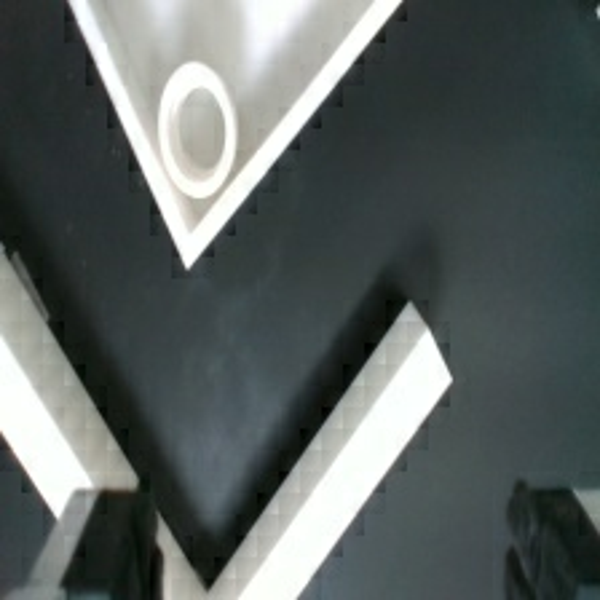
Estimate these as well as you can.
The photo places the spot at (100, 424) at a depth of 21.9 centimetres.
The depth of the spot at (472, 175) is 22.6 centimetres.
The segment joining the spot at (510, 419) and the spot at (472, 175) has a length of 8.5 centimetres.
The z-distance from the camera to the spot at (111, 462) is 21.7 centimetres.
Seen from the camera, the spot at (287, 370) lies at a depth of 23.1 centimetres.
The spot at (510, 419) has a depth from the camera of 24.7 centimetres.
